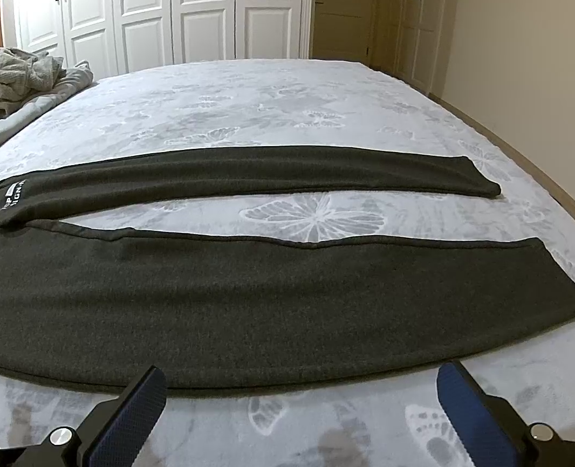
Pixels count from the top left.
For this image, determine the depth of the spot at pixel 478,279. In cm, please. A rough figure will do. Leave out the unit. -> 26
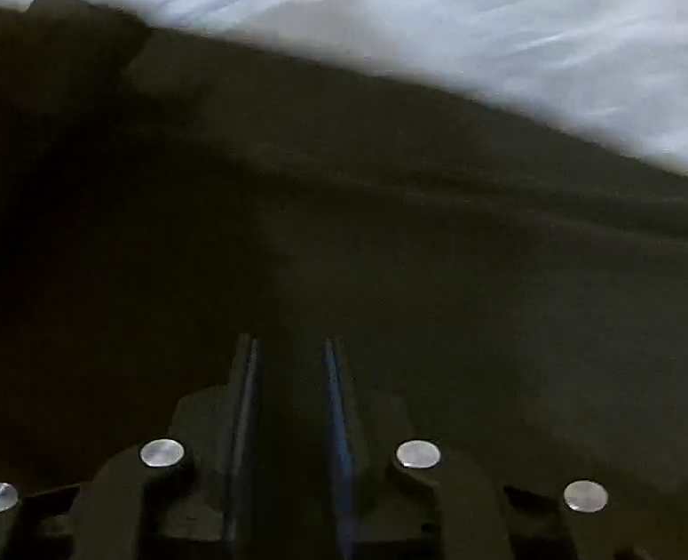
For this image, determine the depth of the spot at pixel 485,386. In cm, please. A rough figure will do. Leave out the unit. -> 15
